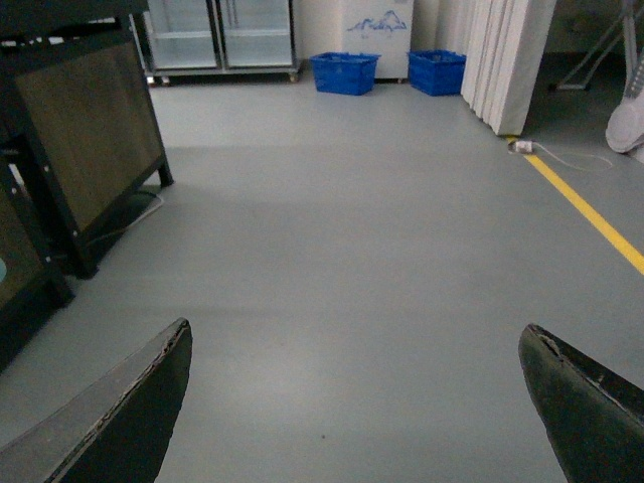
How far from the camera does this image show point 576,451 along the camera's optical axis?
8.0 cm

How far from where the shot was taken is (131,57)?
4.491ft

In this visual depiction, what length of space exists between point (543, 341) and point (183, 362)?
83 mm

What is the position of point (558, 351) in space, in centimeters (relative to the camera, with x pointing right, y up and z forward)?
(5.1, -2.3, 8.5)

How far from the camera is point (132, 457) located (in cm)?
7.4

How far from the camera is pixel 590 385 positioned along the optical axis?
0.249 feet

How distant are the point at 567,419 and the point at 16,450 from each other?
0.100 meters

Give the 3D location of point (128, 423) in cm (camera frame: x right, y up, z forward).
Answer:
(-3.5, -3.2, 7.2)

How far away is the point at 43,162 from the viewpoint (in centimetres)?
98.5

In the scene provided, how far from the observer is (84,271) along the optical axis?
1152 millimetres

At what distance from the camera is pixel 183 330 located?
9.3 cm

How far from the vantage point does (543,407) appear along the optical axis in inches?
3.51

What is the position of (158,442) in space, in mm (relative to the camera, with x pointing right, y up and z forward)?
(-34, -41, 83)

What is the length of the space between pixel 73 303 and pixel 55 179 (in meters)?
0.331

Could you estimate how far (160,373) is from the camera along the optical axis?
8.1 cm

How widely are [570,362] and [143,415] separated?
8.6 cm
